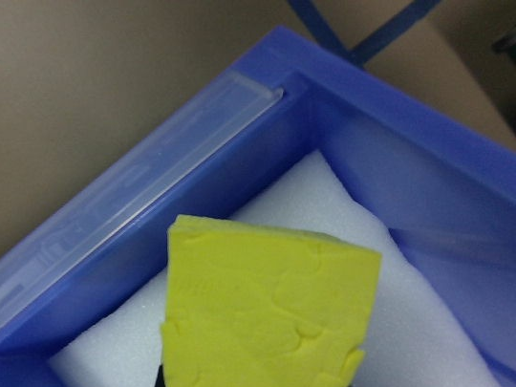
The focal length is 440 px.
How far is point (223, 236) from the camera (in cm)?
11.5
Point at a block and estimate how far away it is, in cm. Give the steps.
Pixel: (263, 338)
Endpoints: (160, 329), (364, 352)
Apparent span = sqrt((364 - 160)^2 + (352 - 329)^2) = 205 px
Real span ≈ 5.5 cm
Depth = focal length * real span / apparent span = 440 * 5.5 / 205 = 11.8 cm
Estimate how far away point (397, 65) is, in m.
0.232
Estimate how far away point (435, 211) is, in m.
0.151
